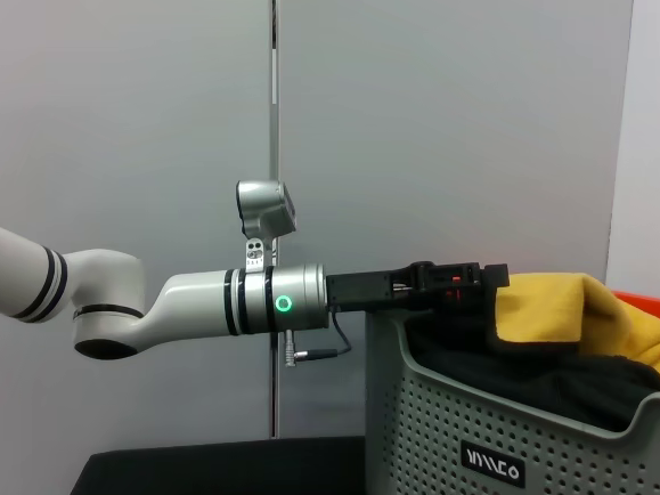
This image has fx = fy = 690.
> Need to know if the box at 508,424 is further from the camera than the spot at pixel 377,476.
no
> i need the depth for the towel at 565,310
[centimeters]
~51.0 centimeters
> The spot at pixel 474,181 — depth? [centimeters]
~78.5 centimeters
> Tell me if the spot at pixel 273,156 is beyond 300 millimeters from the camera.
yes
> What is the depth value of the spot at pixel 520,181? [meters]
~0.801 meters
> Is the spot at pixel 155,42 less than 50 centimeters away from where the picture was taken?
no
